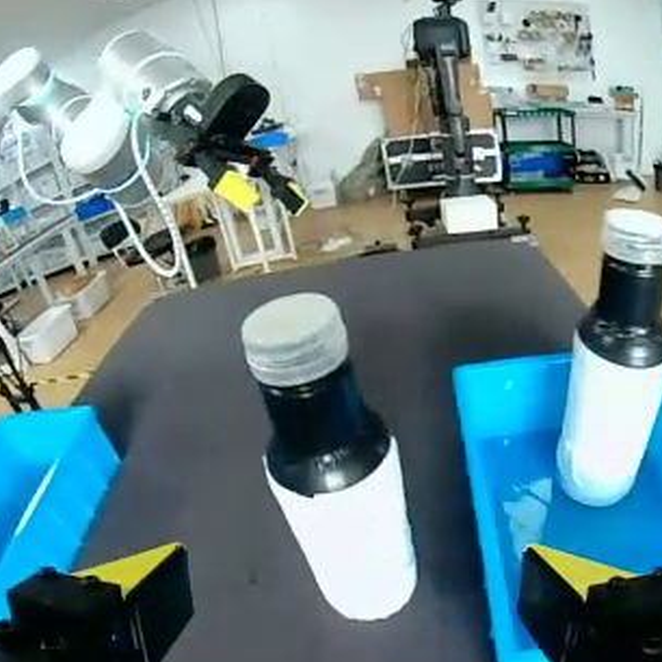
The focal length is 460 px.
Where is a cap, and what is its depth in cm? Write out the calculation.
Location: (297, 332)
Endpoints: (244, 352), (345, 327)
Size in pixels = √((345 − 244)² + (352 − 327)²) = 104 px
Physical size ≈ 4.0 cm
Depth = focal length × physical size / size in pixels = 460 × 4.0 / 104 = 17.7 cm
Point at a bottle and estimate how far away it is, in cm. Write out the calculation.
Location: (336, 477)
Endpoints: (269, 485), (390, 432)
Size in pixels = √((390 − 269)² + (485 − 432)²) = 132 px
Physical size ≈ 6.0 cm
Depth = focal length × physical size / size in pixels = 460 × 6.0 / 132 = 20.9 cm
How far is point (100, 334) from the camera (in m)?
2.535
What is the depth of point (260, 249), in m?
2.788
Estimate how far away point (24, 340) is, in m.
2.287
